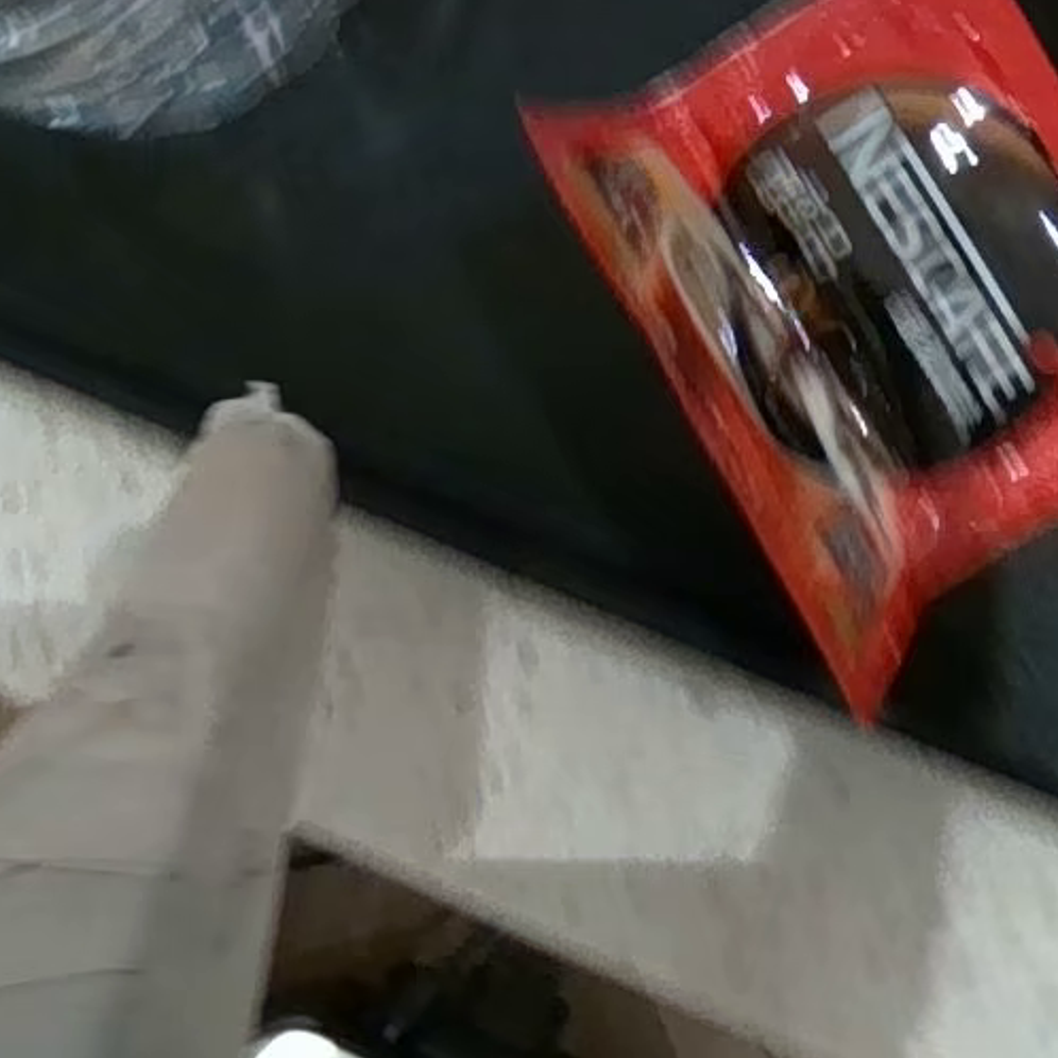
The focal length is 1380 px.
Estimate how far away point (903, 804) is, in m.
0.154
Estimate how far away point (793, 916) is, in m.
0.158
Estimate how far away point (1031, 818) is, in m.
0.153
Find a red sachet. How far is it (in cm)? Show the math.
Position in the image: (842, 190)
Edge pixels: (746, 27), (1032, 531)
Size in the image = √((1032 − 746)² + (531 − 27)²) = 579 px
Actual size ≈ 6.0 cm
Depth = focal length × actual size ÷ size in the image = 1380 × 6.0 ÷ 579 = 14.3 cm
